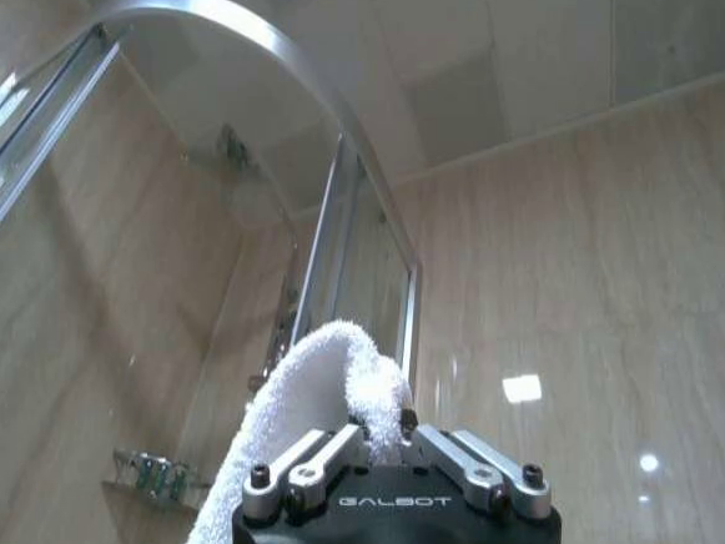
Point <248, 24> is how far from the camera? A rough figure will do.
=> about 89 centimeters
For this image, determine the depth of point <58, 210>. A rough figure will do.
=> about 116 centimeters
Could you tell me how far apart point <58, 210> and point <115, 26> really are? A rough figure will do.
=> about 48 centimeters
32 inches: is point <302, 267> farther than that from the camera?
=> yep
